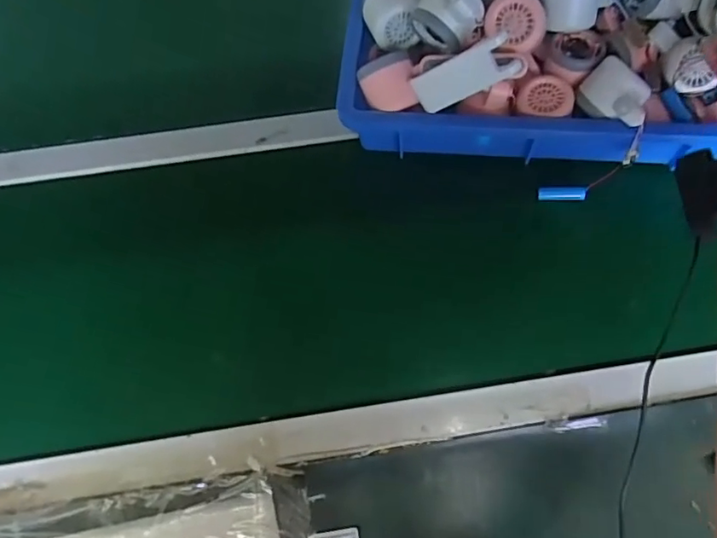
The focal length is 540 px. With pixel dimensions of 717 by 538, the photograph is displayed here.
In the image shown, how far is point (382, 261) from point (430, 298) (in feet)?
0.255

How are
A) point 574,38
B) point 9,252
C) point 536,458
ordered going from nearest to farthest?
point 536,458 < point 574,38 < point 9,252

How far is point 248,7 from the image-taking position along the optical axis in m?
0.877

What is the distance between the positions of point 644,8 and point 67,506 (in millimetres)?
730

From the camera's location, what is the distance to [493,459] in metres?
0.499

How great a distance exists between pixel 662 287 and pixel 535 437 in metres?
0.193

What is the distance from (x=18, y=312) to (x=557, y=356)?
1.019m

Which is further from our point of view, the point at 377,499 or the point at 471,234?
the point at 471,234

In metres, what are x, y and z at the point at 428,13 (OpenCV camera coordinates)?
(0.068, -0.247, 0.520)

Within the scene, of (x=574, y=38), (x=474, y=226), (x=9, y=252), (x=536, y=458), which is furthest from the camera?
(x=9, y=252)

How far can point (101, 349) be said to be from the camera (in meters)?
1.186

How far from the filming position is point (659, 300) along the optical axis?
518mm

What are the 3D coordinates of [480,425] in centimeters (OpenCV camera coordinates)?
(11.6, 14.9, 50.7)

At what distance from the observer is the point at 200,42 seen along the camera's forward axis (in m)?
0.883

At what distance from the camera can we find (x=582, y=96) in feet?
1.743

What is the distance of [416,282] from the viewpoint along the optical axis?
67.9cm

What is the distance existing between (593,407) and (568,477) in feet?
0.225

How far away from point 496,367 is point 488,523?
0.193 meters

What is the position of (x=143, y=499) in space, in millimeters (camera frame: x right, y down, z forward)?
(-193, 208, 504)

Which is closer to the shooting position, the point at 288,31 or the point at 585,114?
the point at 585,114

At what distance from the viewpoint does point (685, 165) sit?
43.1 centimetres

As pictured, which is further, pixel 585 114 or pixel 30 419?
pixel 30 419

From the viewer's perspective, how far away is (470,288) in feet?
2.127
